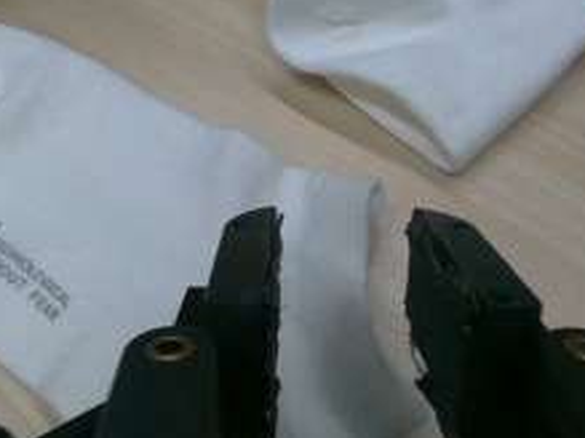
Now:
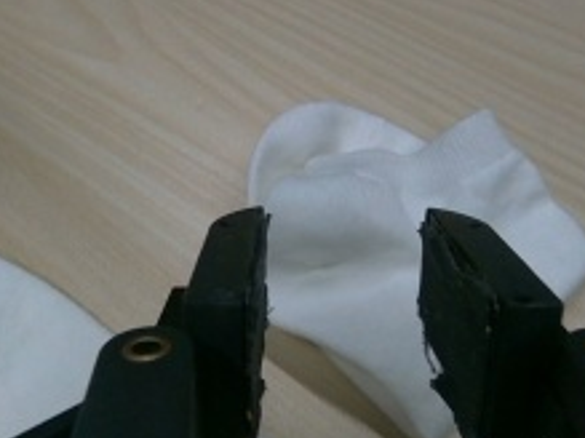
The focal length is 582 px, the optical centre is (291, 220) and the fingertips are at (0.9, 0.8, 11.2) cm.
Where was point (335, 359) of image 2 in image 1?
[362, 104]
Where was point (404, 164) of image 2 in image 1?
out of view
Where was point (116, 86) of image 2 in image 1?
out of view
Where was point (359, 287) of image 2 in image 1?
[384, 38]
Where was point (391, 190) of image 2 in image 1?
out of view
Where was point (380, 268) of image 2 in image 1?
[404, 24]
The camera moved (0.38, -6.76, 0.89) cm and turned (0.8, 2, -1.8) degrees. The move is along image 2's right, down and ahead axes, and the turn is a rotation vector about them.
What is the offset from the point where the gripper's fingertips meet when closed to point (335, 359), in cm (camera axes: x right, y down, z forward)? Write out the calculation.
In image 1: (362, 104)
Lens distortion: small
Without the rotation = (362, 104) rotated by (-0.8, -2, 1.8) degrees = (345, 115)
Parallax in y = 115 − 359 = -244 px
Pixels from centre = 115 − 220 = -105 px
Depth = (focal length × move down − pixels from centre × move ahead) / parallax = (582 × (-6.76) − (-105) × 0.89) / (-244) = (-3934.32 − (-93.45)) / (-244) = -3840.87 / (-244) = 15.7 cm
Right of the camera = (x − centre x) × depth / focal length = (335 − 291) × 15.7 / 582 = 1.2 cm
Down from the camera = (y − centre y) × depth / focal length = (359 − 220) × 15.7 / 582 = 3.7 cm
From the fingertips = (right, down, depth) − fingertips = (1.2, 3.7, 15.7) − (0.9, 0.8, 11.2) = (0.3, 2.9, 4.5) cm
Would closing now pinch that exact spot? no
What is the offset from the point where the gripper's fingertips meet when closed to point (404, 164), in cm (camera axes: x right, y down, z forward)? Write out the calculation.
In image 1: out of view, so can't triangulate
Estimated depth ≈ 17.3 cm
Right of the camera = (x − centre x) × depth / focal length = (404 − 291) × 17.3 / 582 = 3.4 cm
Down from the camera = (y − centre y) × depth / focal length = (164 − 220) × 17.3 / 582 = -1.7 cm
From the fingertips = (right, down, depth) − fingertips = (3.4, -1.7, 17.3) − (0.9, 0.8, 11.2) = (2.5, -2.5, 6.1) cm
Would closing now pinch that exact spot? no
